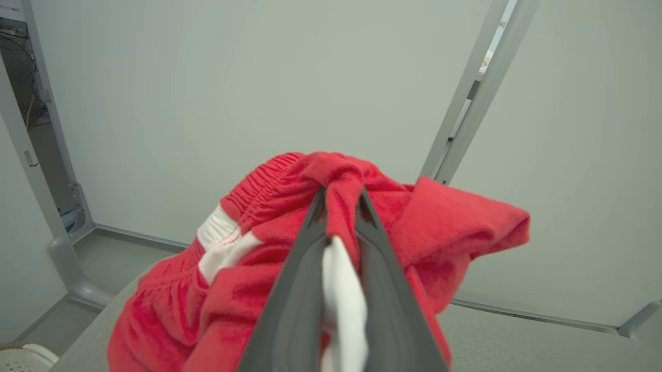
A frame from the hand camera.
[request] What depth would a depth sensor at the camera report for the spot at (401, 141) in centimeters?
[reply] I'd estimate 59.5 cm.
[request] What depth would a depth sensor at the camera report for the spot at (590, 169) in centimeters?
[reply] I'd estimate 58.0 cm.
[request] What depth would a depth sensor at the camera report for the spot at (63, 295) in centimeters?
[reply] I'd estimate 60.2 cm.
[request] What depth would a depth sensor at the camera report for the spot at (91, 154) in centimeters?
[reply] I'd estimate 67.7 cm.
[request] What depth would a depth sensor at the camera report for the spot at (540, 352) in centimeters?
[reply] I'd estimate 42.2 cm.
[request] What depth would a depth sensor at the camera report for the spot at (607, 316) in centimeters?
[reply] I'd estimate 83.6 cm.
